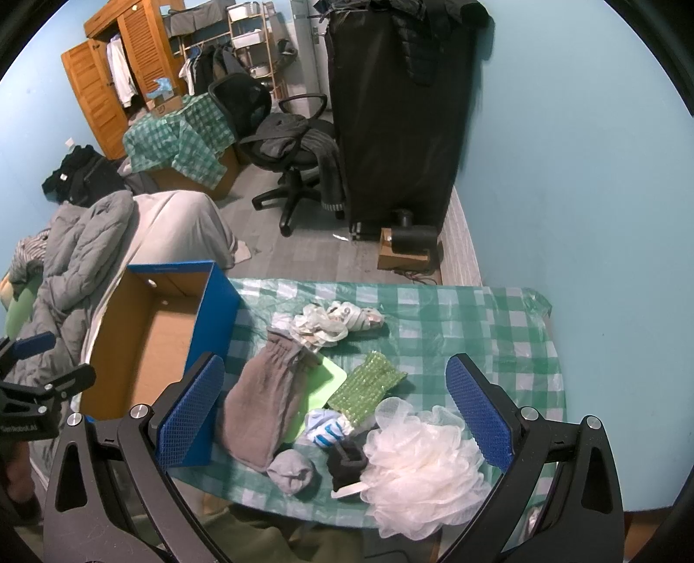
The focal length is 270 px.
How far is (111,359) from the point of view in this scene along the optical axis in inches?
13.01

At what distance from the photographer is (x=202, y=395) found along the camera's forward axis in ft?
0.281

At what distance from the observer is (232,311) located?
0.434 metres

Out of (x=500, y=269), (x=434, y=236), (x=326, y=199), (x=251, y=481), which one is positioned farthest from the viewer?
(x=326, y=199)

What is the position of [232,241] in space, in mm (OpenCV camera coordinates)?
(-658, -230, 1437)

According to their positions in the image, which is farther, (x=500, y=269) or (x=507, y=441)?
(x=500, y=269)

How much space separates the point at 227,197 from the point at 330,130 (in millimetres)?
959

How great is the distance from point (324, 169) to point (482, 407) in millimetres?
1289

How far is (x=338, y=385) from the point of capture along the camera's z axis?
14.68 inches

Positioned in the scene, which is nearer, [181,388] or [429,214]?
[181,388]

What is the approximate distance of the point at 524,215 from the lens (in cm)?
50.6

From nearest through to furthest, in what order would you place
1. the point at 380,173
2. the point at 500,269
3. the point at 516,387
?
1. the point at 516,387
2. the point at 500,269
3. the point at 380,173

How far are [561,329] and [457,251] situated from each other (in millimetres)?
709

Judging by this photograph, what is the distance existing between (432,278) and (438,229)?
0.248 meters

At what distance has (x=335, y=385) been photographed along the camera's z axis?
0.372m

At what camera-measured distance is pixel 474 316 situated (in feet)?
1.368

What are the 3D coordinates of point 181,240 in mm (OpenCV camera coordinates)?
(-732, -186, 1021)

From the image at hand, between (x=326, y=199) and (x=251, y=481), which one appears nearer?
(x=251, y=481)

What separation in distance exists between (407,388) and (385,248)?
977 millimetres

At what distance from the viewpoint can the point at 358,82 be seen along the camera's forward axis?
0.725 metres

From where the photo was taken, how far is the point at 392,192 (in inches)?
44.52

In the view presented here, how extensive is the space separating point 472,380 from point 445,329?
34.3 centimetres

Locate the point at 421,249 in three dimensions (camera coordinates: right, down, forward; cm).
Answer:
(35.1, -15.3, 123.2)
